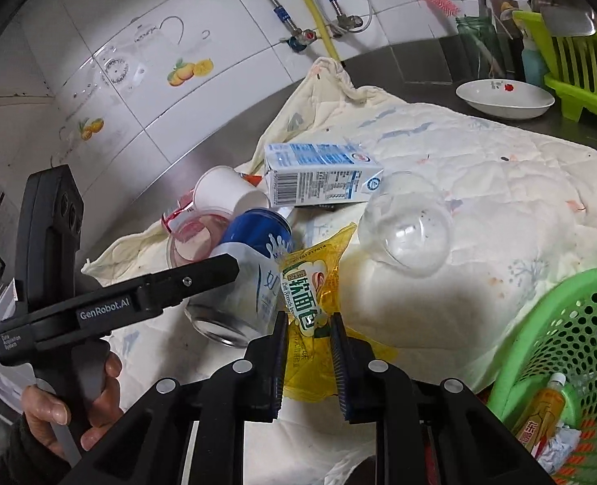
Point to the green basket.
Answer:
[573, 330]

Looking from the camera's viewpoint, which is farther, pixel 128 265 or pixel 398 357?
pixel 128 265

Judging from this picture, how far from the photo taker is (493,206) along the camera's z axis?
0.16 metres

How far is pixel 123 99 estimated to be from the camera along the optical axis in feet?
1.21

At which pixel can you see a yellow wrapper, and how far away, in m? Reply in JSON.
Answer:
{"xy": [307, 289], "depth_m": 0.125}

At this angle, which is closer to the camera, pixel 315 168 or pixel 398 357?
pixel 398 357

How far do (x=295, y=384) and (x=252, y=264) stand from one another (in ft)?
0.31

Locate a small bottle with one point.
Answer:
[548,412]

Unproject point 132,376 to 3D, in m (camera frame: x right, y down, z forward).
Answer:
(-0.218, 0.169, 0.238)

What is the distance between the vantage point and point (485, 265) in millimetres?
138

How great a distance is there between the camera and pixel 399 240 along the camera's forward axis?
193mm

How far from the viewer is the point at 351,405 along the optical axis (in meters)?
0.06

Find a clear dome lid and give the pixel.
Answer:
(405, 228)

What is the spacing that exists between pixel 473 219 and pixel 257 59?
1.718 feet

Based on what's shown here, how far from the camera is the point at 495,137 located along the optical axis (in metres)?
0.22

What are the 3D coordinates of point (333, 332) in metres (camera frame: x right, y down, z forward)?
(0.015, 0.037, 0.098)

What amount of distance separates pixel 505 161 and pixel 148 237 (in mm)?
625

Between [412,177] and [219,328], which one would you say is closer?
[219,328]

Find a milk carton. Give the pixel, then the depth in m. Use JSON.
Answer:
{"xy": [319, 175], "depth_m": 0.215}

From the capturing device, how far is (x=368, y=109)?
452mm

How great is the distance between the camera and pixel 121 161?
0.43 meters

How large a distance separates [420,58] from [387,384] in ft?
2.26
